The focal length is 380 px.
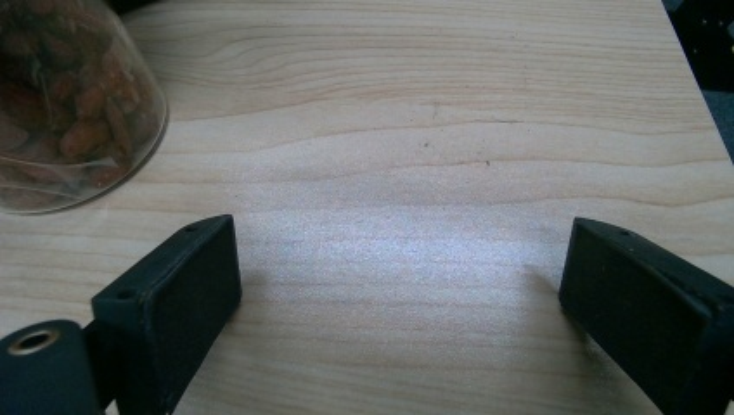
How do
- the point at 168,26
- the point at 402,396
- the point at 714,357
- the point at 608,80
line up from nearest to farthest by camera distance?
the point at 714,357, the point at 402,396, the point at 608,80, the point at 168,26

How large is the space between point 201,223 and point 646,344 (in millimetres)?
98

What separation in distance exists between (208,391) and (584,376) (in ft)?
0.384

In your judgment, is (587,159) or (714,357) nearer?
(714,357)

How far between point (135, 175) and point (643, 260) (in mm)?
183

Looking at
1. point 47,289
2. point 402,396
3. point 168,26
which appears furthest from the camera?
point 168,26

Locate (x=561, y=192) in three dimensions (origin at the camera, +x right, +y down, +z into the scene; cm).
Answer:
(7.8, -0.6, 15.0)

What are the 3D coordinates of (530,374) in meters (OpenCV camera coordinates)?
(0.052, 0.053, 0.119)

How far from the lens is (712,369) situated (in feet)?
0.202

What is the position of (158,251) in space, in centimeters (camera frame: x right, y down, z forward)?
(-4.3, 0.9, 7.8)

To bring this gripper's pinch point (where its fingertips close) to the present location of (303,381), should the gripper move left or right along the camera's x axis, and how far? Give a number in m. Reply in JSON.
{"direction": "left", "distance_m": 0.029}

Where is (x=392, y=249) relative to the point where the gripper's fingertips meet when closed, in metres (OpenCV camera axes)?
(0.001, 0.009, 0.030)

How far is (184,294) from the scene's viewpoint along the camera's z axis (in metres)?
0.073

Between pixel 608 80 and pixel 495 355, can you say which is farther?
pixel 608 80

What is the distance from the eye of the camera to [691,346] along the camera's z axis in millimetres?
63

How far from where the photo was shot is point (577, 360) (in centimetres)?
12.1

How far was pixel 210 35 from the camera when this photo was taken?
0.686 feet

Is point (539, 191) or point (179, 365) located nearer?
point (179, 365)

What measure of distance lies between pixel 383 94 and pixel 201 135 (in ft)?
0.286

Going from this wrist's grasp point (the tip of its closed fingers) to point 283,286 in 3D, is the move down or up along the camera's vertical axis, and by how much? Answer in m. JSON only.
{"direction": "down", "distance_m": 0.022}

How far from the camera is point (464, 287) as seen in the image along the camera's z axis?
0.134 meters

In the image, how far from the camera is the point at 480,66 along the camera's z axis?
18.6 cm

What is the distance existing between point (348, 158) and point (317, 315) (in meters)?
0.068

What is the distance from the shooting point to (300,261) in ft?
0.465

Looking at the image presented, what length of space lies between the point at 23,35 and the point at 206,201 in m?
0.076

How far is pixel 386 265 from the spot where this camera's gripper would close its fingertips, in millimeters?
31

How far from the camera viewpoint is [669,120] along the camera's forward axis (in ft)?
0.540
